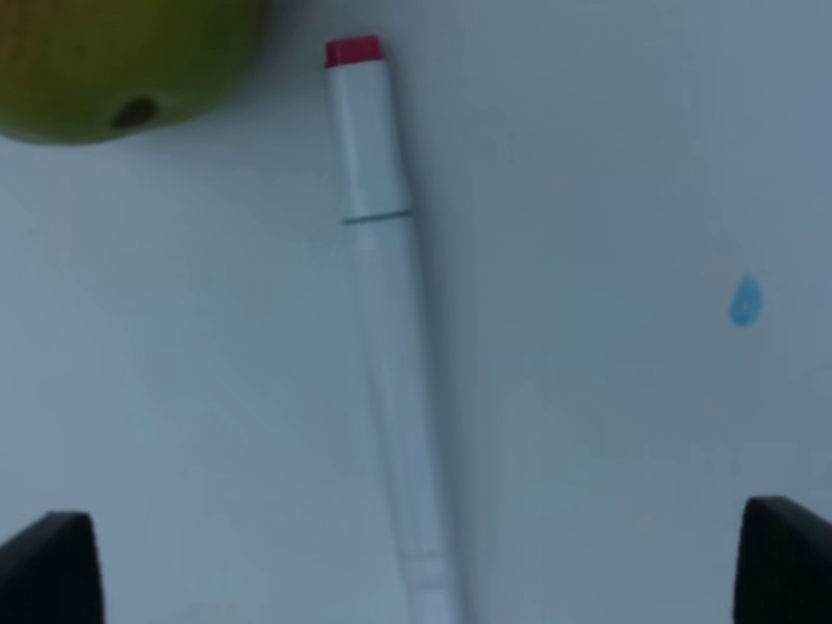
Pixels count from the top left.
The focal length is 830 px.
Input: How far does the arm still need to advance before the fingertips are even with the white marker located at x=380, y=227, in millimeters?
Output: It's 90 mm.
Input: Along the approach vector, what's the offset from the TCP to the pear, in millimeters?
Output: Still 43 mm.
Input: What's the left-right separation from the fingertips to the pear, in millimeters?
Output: Roughly 59 mm to the left for the pear.
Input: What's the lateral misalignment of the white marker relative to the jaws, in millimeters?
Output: About 7 mm to the left, I think.
